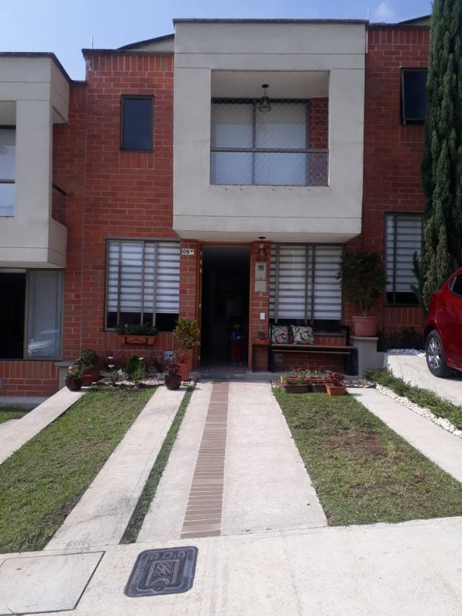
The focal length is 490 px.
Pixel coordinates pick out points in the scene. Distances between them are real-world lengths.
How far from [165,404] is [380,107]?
7364 mm

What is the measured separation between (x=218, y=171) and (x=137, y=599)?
7770 millimetres

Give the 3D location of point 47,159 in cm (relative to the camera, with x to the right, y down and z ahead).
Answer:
(-345, -280, 927)

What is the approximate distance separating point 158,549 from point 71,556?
2.07 ft

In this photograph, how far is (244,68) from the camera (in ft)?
30.0

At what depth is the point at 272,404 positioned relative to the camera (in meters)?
7.71

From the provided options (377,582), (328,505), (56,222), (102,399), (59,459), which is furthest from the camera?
(56,222)

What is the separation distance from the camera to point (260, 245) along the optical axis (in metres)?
10.1

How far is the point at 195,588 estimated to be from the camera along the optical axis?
3.09 m

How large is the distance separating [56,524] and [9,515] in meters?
0.47

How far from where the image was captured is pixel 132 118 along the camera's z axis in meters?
10.3

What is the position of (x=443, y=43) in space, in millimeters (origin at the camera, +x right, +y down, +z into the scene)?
(3875, -4816, 8984)

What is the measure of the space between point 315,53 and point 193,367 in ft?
21.2

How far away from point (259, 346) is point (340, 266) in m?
2.34

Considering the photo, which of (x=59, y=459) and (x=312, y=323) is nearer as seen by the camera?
(x=59, y=459)

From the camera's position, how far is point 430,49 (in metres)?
9.29

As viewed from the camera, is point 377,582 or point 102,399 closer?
point 377,582

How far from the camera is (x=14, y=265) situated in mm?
10086

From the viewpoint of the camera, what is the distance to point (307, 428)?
20.6 ft

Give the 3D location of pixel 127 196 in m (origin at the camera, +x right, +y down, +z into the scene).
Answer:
(-2.15, -2.32, 10.21)

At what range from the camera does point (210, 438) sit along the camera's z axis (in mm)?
6082

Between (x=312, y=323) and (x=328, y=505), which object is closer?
(x=328, y=505)

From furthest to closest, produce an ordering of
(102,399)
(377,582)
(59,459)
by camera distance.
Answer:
(102,399) > (59,459) > (377,582)
